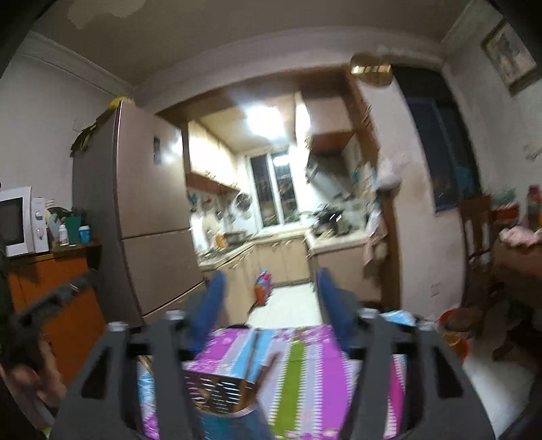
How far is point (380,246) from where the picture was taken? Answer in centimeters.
Roughly 129 cm
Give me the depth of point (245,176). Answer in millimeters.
Roughly 3561 mm
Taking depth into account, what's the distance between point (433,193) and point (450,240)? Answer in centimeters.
Roughly 40 cm
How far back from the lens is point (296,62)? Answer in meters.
Roughly 1.23 m
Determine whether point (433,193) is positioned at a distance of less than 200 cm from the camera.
Yes
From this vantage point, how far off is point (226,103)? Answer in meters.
Roughly 1.48 m
